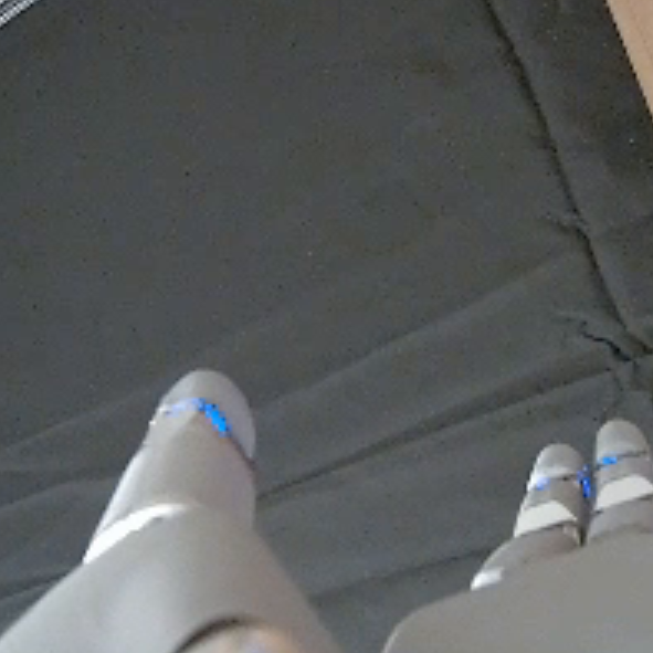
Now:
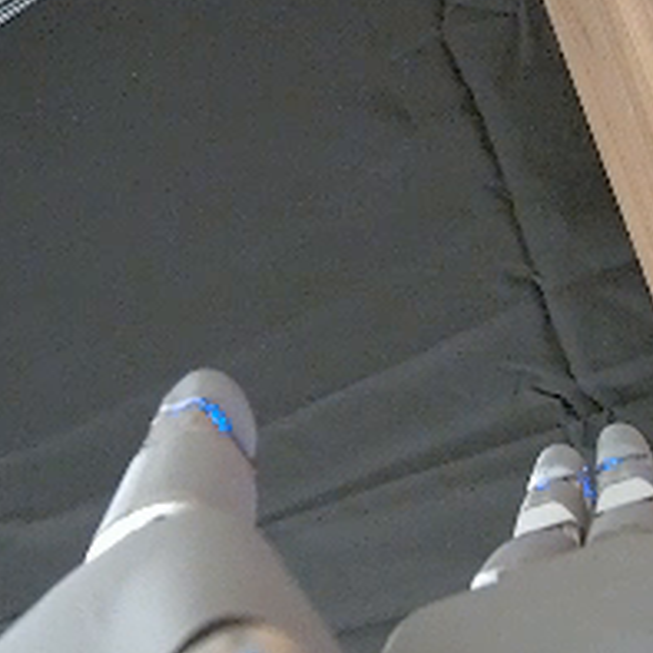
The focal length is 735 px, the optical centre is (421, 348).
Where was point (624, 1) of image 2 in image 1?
out of view
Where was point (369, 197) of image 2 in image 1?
[413, 153]
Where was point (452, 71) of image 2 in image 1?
[491, 22]
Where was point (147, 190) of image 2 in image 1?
[194, 156]
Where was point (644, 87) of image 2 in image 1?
out of view
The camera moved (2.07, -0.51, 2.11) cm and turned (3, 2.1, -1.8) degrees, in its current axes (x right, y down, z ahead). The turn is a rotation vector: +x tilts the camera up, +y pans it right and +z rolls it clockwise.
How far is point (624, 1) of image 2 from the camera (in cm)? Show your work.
Match in image 1: out of view, so can't triangulate
Depth by eye ~ 38.4 cm
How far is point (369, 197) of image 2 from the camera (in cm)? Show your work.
Match in image 1: (413, 153)
Lens distortion: small, but non-square pixels can throw off triangulation
Depth by eye ~ 72.2 cm
